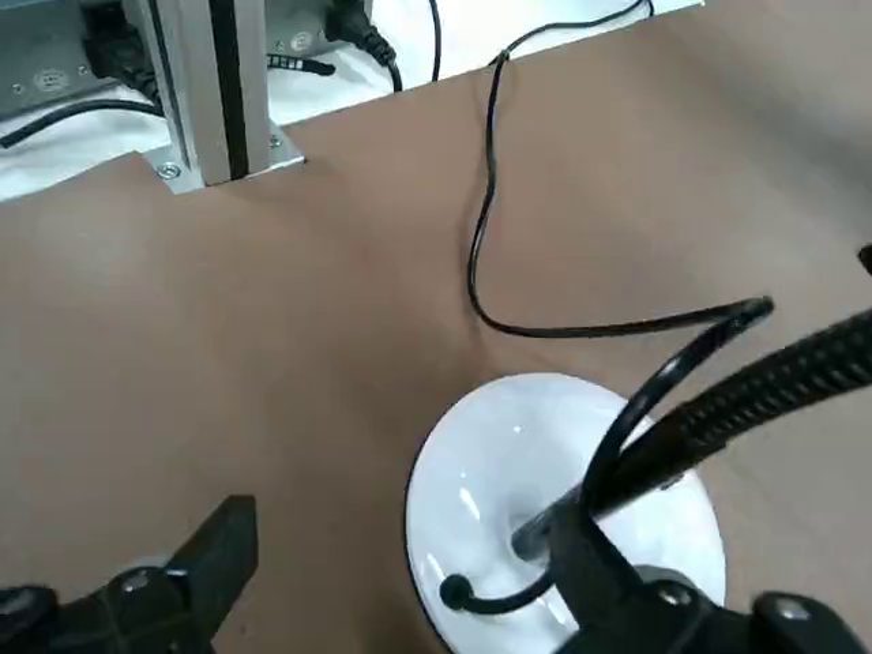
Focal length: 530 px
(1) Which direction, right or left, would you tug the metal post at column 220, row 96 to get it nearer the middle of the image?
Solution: Right
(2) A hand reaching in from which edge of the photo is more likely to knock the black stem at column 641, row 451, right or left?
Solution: Right
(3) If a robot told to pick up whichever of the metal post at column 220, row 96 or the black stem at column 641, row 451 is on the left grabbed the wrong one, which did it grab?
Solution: The black stem
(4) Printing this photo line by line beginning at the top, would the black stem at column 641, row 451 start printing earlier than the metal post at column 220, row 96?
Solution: No
